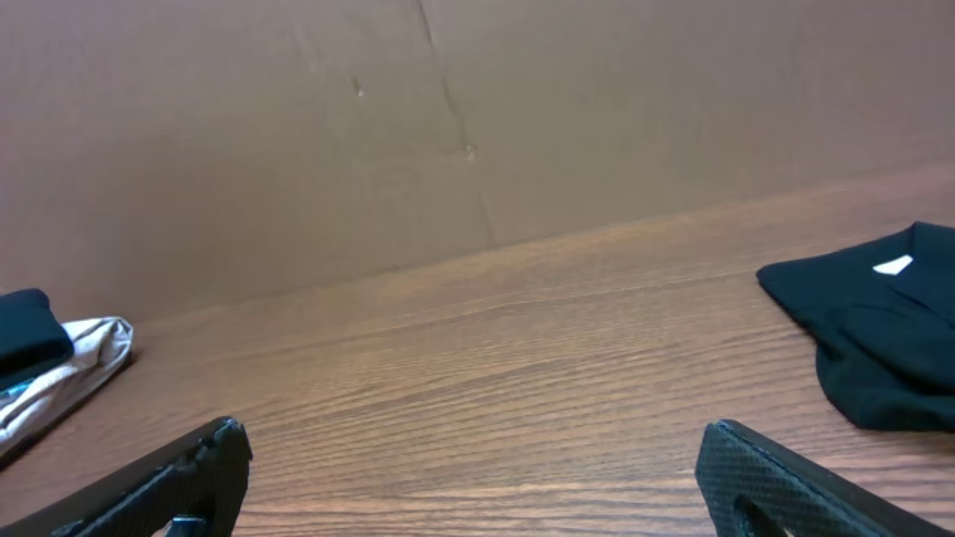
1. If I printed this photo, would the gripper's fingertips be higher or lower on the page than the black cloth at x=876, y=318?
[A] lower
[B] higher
[A] lower
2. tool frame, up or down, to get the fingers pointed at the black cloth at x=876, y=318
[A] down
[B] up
[A] down
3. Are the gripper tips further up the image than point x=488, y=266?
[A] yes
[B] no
[B] no
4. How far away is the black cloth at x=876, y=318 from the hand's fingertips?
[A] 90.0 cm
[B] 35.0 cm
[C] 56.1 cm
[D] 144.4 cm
[B] 35.0 cm
